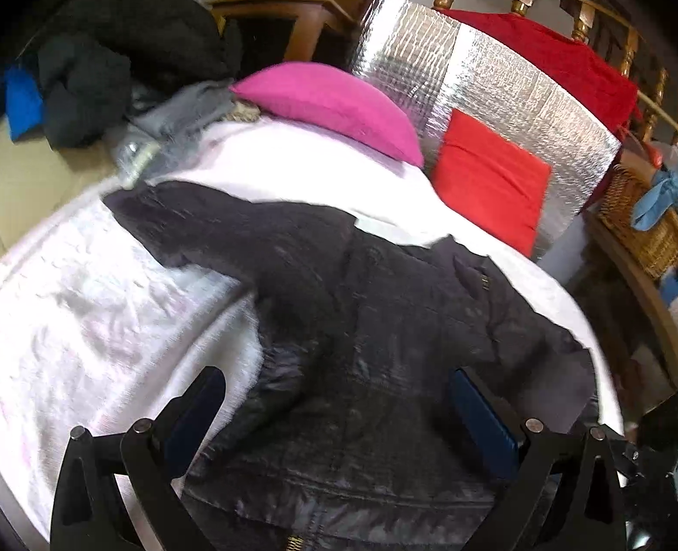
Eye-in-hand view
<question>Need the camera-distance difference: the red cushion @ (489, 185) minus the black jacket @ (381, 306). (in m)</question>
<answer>0.389 m</answer>
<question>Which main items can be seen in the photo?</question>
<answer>A dark jacket on a white cloth, a pink cushion, a red cushion, a shiny silver sheet, a wicker basket and black gripper fingers.</answer>
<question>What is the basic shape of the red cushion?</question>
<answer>Roughly square or rectangular</answer>
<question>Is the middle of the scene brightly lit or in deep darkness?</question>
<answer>Brightly lit</answer>
